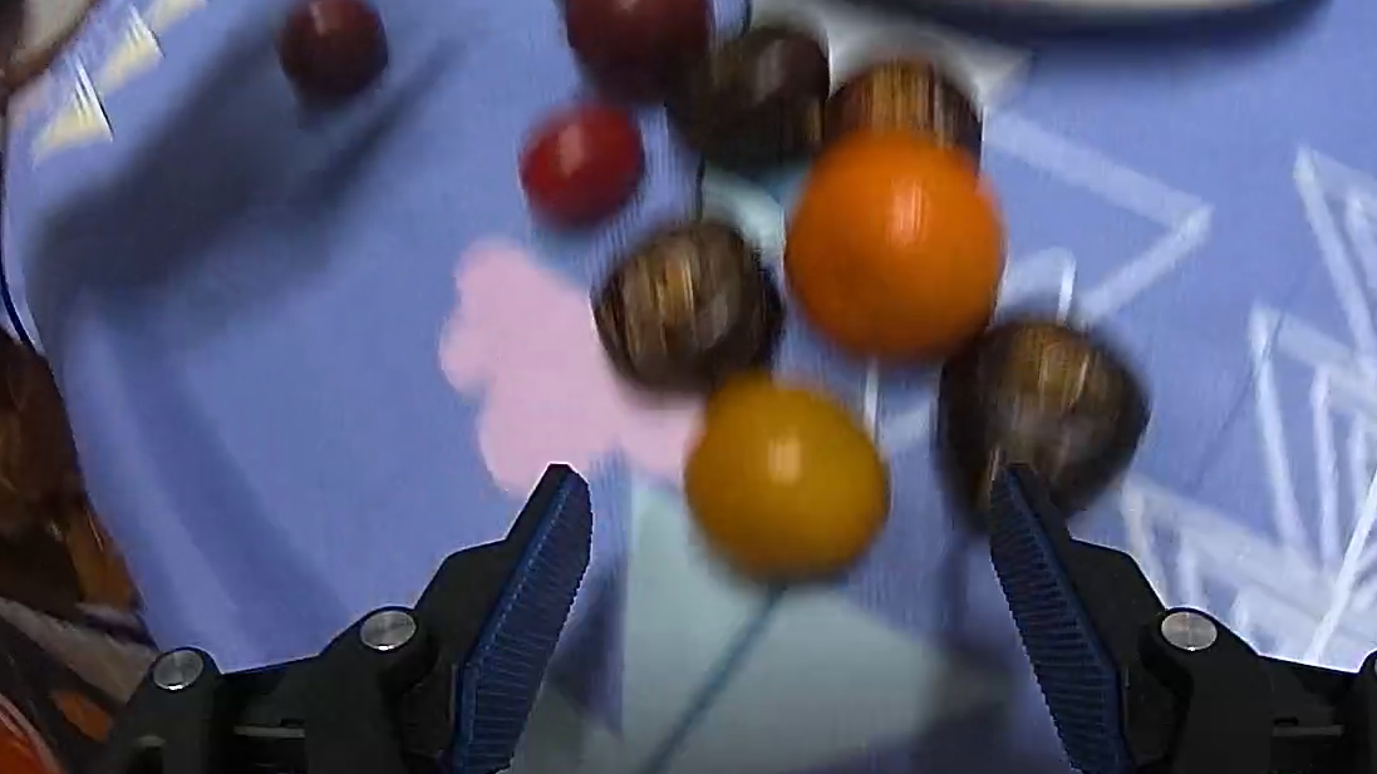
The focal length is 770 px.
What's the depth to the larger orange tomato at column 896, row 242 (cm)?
About 13.6cm
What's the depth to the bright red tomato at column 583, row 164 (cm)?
About 17.6cm
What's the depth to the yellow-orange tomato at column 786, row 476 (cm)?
About 13.0cm
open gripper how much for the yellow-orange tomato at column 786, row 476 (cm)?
About 3.8cm
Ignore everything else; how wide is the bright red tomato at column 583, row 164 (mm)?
About 31mm
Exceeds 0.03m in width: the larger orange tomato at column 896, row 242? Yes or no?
Yes
